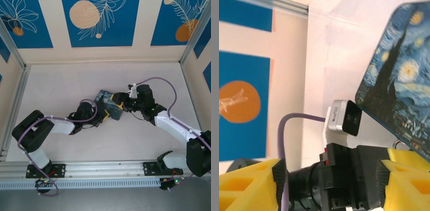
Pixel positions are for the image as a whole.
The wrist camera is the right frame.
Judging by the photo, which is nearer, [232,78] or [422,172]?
[422,172]

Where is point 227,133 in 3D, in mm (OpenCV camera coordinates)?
(-362, 104, 650)

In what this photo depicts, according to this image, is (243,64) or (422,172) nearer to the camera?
(422,172)

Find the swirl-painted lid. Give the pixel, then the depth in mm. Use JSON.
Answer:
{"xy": [426, 79], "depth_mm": 155}

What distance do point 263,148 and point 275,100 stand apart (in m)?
0.20

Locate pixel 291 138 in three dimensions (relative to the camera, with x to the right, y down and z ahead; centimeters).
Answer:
(-14.2, 14.2, 74.6)

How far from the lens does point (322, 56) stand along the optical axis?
557 millimetres

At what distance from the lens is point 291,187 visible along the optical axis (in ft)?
0.73

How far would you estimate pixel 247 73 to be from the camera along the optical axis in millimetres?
677

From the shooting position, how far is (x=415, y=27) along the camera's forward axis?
6.54 inches

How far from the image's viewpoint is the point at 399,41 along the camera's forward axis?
180 mm

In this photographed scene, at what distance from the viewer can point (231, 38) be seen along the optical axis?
652mm

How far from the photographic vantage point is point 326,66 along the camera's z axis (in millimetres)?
524

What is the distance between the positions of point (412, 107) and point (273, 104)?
24.66 inches

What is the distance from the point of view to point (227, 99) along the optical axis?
0.65 meters

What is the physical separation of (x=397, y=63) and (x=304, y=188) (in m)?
0.18

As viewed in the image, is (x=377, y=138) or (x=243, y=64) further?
(x=243, y=64)

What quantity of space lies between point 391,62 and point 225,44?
65.9 centimetres
